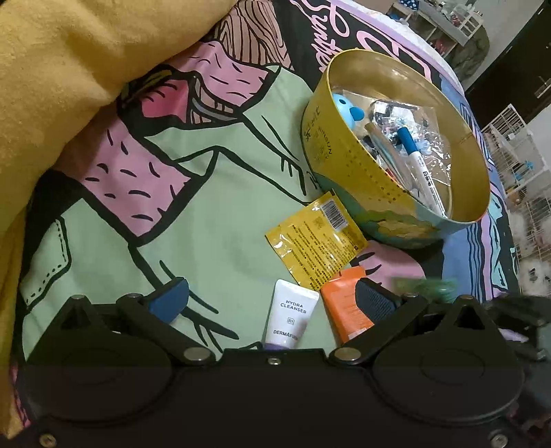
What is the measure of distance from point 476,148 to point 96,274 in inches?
19.57

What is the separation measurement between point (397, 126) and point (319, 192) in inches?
6.92

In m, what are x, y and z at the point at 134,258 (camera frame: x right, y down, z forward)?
(-0.108, 0.030, 0.180)

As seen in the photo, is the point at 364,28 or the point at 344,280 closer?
the point at 344,280

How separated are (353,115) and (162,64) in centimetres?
24.3

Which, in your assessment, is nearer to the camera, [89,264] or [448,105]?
[89,264]

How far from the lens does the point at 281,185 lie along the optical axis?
0.259 metres

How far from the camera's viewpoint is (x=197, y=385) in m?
0.048

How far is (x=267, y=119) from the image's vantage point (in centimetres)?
28.2

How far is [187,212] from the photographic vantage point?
0.213 m

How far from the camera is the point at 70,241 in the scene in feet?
0.532

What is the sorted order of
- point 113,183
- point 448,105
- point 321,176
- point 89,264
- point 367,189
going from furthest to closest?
point 448,105 > point 321,176 > point 367,189 > point 113,183 > point 89,264

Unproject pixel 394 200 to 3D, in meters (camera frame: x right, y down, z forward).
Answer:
(0.109, -0.018, 0.217)

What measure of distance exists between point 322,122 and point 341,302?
6.92 inches

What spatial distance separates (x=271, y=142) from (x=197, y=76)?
12.0 centimetres

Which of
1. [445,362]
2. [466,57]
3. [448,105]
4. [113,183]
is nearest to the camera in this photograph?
[445,362]

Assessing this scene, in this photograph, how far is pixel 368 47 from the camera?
449 millimetres

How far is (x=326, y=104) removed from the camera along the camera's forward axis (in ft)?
0.764

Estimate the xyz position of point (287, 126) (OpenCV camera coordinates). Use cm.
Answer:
(1.6, -11.0, 29.1)

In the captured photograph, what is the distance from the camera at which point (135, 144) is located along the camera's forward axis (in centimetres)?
21.3

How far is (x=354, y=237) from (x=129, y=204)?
8.53 inches

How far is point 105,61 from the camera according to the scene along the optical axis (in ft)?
0.457

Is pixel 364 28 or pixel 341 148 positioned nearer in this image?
pixel 341 148
